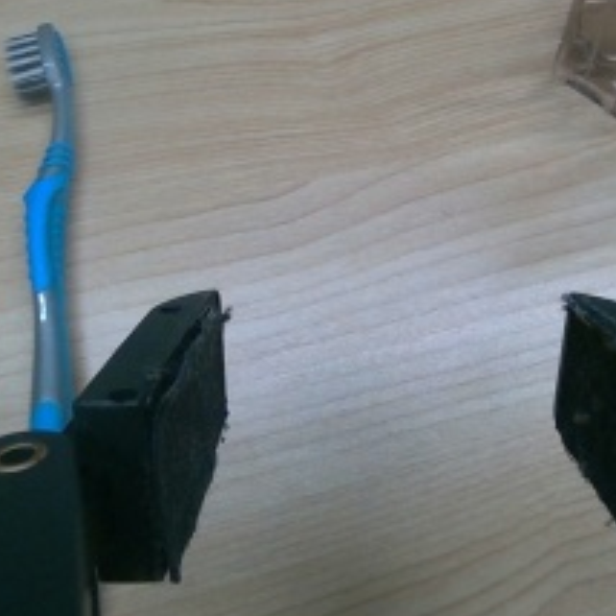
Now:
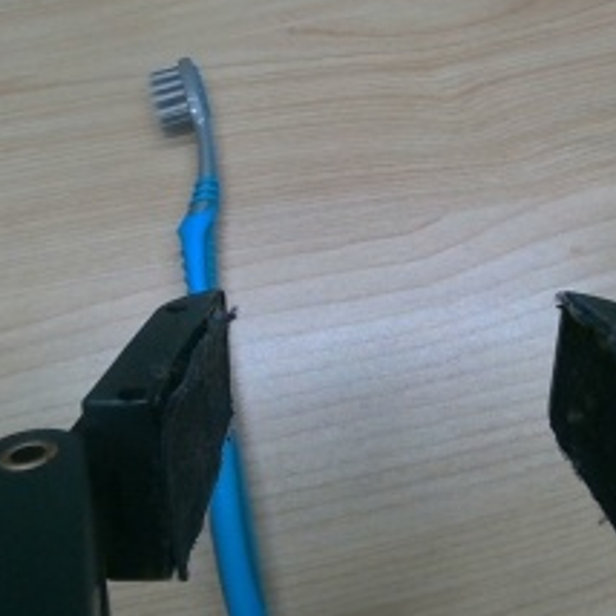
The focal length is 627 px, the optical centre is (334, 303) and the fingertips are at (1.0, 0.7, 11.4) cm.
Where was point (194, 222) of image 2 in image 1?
[40, 188]
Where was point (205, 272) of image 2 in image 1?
[48, 239]
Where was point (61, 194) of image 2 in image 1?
out of view
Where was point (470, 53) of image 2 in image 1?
[349, 20]
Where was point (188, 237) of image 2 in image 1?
[32, 203]
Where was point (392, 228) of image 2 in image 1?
[258, 194]
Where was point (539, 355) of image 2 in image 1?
[404, 318]
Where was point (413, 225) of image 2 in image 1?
[279, 190]
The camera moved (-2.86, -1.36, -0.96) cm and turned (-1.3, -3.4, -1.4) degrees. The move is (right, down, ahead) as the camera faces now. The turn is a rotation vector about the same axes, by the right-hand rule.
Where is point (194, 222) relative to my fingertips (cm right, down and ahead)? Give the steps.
Match in image 1: (40, 188)
Lens distortion: small
Corrected for the turn = (40, 188) rotated by (1.3, 3.4, 1.4) degrees = (86, 170)
Disparity in x = 86 − 194 = -108 px
Pixels from centre = 86 − 334 = -248 px
Depth = (focal length × move right − pixels from centre × move ahead) ÷ disparity = (627 × (-2.86) − (-248) × (-0.96)) ÷ (-108) = (-1793.22 − 238.08) ÷ (-108) = -2031.3 ÷ (-108) = 18.8 cm
Right of the camera = (x − centre x) × depth ÷ focal length = (194 − 334) × 18.8 ÷ 627 = -4.2 cm
Down from the camera = (y − centre y) × depth ÷ focal length = (222 − 303) × 18.8 ÷ 627 = -2.4 cm
From the fingertips = (right, down, depth) − fingertips = (-4.2, -2.4, 18.8) − (1.0, 0.7, 11.4) = (-5.2, -3.1, 7.4) cm
Would closing now pinch that exact spot? no
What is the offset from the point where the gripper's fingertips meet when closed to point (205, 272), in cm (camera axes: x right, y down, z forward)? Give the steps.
Match in image 1: (48, 239)
Lens distortion: small
Corrected for the turn = (48, 239) rotated by (1.3, 3.4, 1.4) degrees = (93, 220)
Disparity in x = 93 − 205 = -112 px
Pixels from centre = 93 − 334 = -241 px
Depth = (focal length × move right − pixels from centre × move ahead) ÷ disparity = (627 × (-2.86) − (-241) × (-0.96)) ÷ (-112) = (-1793.22 − 231.36) ÷ (-112) = -2024.58 ÷ (-112) = 18.1 cm
Right of the camera = (x − centre x) × depth ÷ focal length = (205 − 334) × 18.1 ÷ 627 = -3.7 cm
Down from the camera = (y − centre y) × depth ÷ focal length = (272 − 303) × 18.1 ÷ 627 = -0.9 cm
From the fingertips = (right, down, depth) − fingertips = (-3.7, -0.9, 18.1) − (1.0, 0.7, 11.4) = (-4.7, -1.6, 6.7) cm
Would closing now pinch that exact spot? no
